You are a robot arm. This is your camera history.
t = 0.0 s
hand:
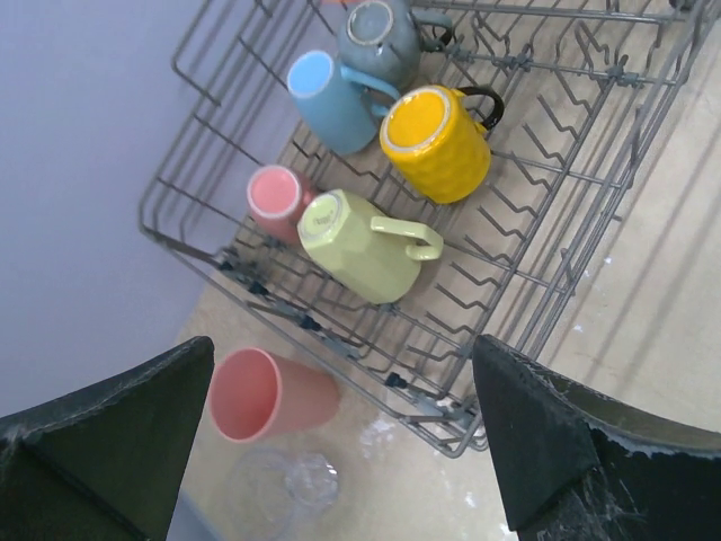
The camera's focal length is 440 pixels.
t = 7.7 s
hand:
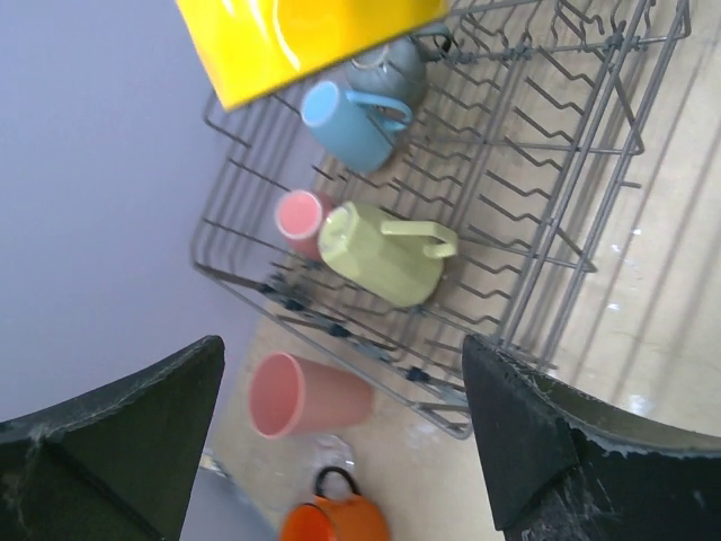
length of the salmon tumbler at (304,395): 145mm
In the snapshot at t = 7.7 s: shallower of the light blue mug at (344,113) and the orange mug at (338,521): the orange mug
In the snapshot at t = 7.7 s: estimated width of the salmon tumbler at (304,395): 73mm
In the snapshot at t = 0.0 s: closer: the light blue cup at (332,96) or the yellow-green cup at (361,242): the yellow-green cup
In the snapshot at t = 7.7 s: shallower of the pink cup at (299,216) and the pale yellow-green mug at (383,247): the pale yellow-green mug
